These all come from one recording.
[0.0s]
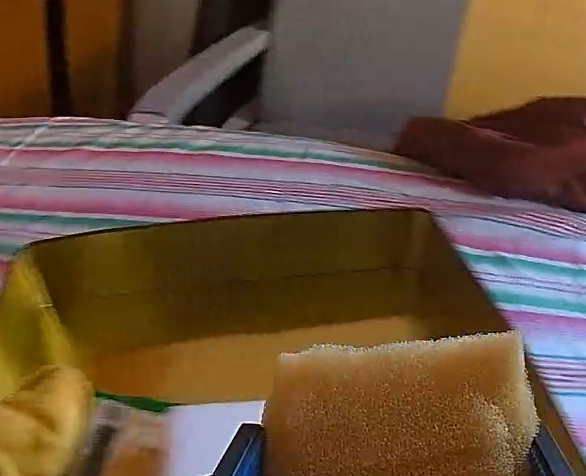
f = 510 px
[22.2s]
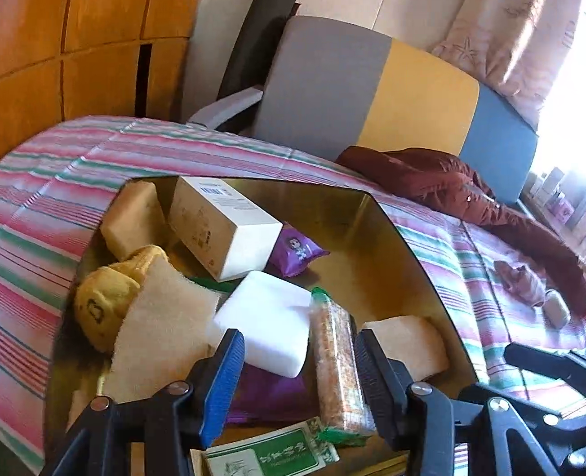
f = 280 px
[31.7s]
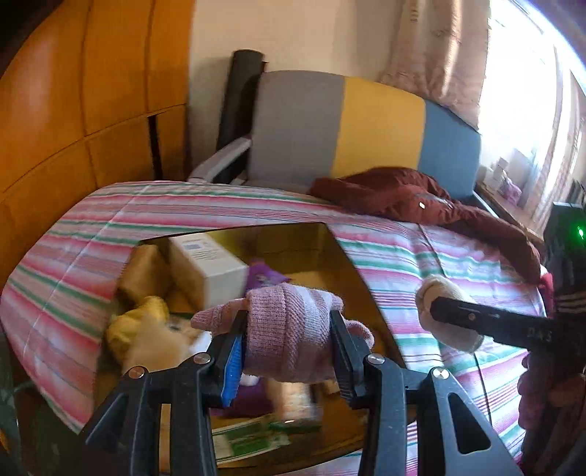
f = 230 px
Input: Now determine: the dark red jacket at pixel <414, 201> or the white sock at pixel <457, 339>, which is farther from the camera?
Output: The dark red jacket, it's more distant.
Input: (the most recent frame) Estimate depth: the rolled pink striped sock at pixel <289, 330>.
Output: Roughly 9.6 cm.
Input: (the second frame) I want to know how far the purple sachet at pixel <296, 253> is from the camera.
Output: It's roughly 24.5 cm from the lens.
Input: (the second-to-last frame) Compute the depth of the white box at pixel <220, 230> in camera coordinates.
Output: I'd say 20.0 cm.
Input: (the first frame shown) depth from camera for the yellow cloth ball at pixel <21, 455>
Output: 17.5 cm.
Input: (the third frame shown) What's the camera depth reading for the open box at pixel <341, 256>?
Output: 27.5 cm, roughly.
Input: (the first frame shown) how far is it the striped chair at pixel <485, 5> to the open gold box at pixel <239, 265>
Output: My estimate is 79.4 cm.
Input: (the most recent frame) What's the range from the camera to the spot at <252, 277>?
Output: The camera is 25.6 cm from the spot at <252, 277>.
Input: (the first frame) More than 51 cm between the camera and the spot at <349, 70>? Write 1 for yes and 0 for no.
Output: 1
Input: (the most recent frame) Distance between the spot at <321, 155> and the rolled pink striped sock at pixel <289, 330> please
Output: roughly 92.4 cm
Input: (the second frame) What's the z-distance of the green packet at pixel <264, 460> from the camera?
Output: I'd estimate 11.0 cm.
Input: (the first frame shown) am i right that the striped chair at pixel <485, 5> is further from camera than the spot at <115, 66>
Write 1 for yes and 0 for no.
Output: 0
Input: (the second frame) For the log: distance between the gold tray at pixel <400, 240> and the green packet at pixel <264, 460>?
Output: Around 22.2 cm.
